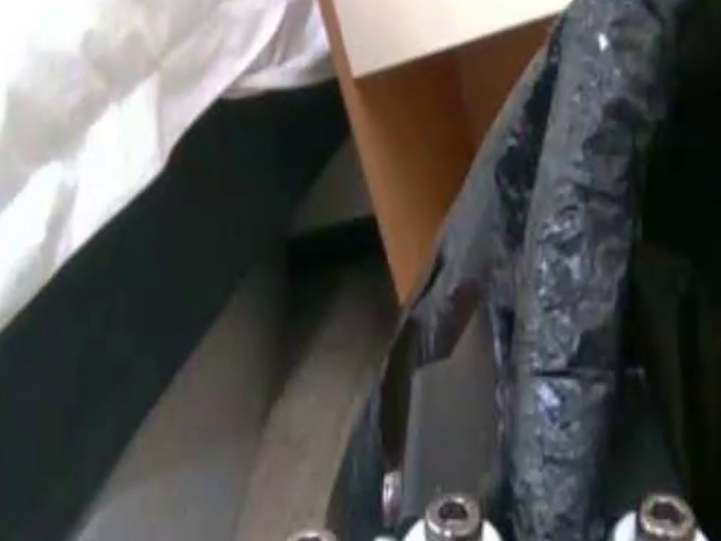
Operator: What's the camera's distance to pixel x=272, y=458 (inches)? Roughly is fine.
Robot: 31 inches from the camera.
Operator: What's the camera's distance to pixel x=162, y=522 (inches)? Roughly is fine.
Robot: 22 inches from the camera.
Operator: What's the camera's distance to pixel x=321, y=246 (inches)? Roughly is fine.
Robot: 44 inches from the camera.
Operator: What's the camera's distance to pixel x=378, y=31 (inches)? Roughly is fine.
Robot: 24 inches from the camera.
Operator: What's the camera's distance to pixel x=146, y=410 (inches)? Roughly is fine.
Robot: 20 inches from the camera.
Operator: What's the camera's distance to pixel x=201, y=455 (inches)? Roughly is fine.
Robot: 25 inches from the camera.
